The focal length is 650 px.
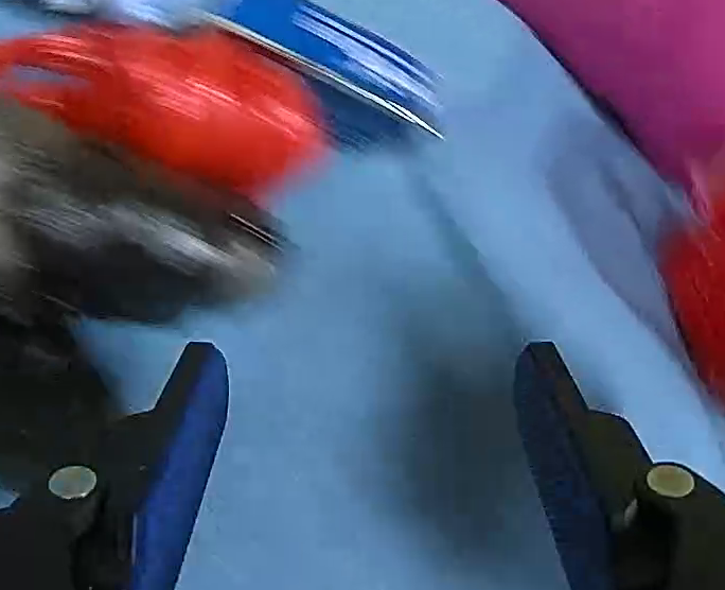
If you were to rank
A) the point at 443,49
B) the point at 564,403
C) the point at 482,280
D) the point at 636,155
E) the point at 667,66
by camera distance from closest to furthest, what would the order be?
the point at 564,403, the point at 482,280, the point at 443,49, the point at 667,66, the point at 636,155

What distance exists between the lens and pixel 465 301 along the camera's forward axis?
26.9 cm

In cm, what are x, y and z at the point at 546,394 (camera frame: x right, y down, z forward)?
(3.1, 1.8, 10.9)

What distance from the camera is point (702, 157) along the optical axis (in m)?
0.49

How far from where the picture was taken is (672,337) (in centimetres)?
38.5

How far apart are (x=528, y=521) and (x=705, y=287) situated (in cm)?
25.0

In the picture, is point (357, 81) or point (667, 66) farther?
point (667, 66)

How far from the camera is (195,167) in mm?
175

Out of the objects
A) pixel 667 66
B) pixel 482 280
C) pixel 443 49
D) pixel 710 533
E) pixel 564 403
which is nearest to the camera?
pixel 710 533

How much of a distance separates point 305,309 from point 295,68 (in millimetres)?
80

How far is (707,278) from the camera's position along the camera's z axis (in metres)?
0.39

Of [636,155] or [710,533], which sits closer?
[710,533]

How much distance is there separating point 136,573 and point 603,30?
0.51 metres

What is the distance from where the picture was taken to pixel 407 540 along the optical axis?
0.649ft

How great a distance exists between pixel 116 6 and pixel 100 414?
135 mm

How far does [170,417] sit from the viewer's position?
0.303 feet

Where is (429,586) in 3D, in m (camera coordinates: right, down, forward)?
(0.021, 0.094, 0.193)

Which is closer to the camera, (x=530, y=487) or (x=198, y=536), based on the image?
(x=198, y=536)

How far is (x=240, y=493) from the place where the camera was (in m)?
0.17

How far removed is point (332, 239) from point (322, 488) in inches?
3.72

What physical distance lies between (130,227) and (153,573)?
0.290 feet

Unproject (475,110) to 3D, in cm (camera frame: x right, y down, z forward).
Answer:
(6.5, -10.5, 36.0)

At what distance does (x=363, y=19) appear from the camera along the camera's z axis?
0.34 metres
